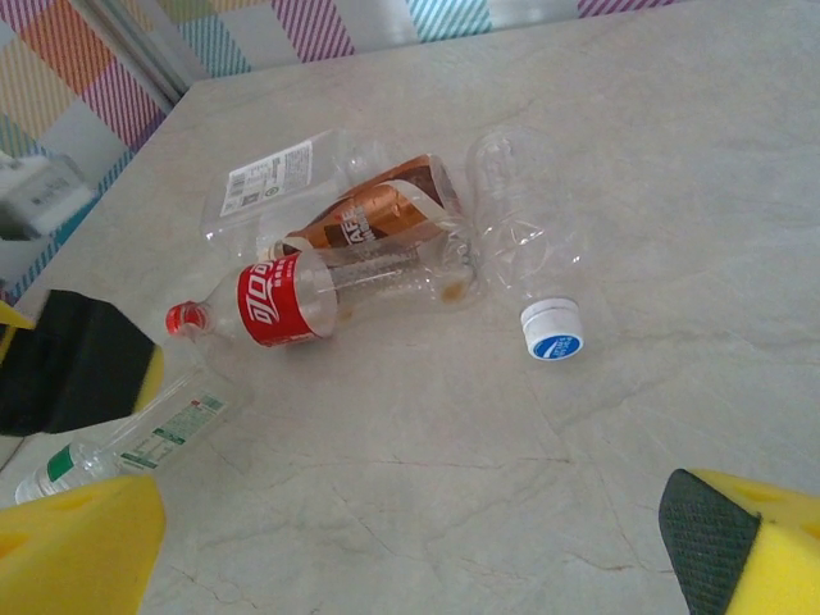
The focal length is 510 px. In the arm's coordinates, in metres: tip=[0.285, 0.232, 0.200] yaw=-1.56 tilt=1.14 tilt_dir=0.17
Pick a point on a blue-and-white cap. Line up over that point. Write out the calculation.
Blue-and-white cap: pixel (551, 320)
Where the gripper would land: (548, 611)
Gap right in the picture: about 0.029 m
Gap up in the picture: about 0.127 m
Picture right, in the arm's axes = (cos(yaw), sin(yaw)) = (cos(-1.56), sin(-1.56)) = (0.011, -1.000)
Picture up, in the arm's axes = (-sin(yaw), cos(yaw)) = (1.000, 0.011)
Move = gap right * picture right + gap up * picture up = 0.029 * (0.011, -1.000) + 0.127 * (1.000, 0.011) = (0.127, -0.028) m
New position = tip + move = (0.285, 0.232) + (0.127, -0.028) = (0.412, 0.204) m
Length of the move = sqrt(0.127^2 + (-0.028)^2) = 0.130 m
Lined up already (within 0.02 m)? 0.130 >= 0.02, so no
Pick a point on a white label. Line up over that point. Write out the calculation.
White label: pixel (279, 173)
Where the gripper would land: (548, 611)
Gap right in the picture: about -0.161 m
Gap up in the picture: about 0.324 m
Picture right, in the arm's axes = (cos(yaw), sin(yaw)) = (cos(-1.56), sin(-1.56)) = (0.011, -1.000)
Picture up, in the arm's axes = (-sin(yaw), cos(yaw)) = (1.000, 0.011)
Move = gap right * picture right + gap up * picture up = -0.161 * (0.011, -1.000) + 0.324 * (1.000, 0.011) = (0.322, 0.165) m
New position = tip + move = (0.285, 0.232) + (0.322, 0.165) = (0.607, 0.397) m
Length of the move = sqrt(0.322^2 + 0.165^2) = 0.362 m
Lined up already (within 0.02 m)? 0.362 >= 0.02, so no
